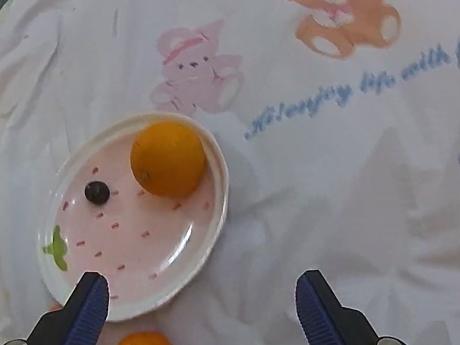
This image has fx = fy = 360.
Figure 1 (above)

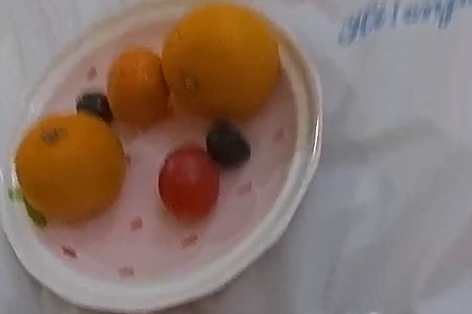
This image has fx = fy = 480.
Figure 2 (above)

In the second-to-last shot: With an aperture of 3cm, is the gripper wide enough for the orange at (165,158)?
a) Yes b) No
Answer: b
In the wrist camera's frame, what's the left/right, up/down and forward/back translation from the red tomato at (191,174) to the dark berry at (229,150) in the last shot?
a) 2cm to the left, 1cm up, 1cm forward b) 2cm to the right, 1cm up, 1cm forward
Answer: b
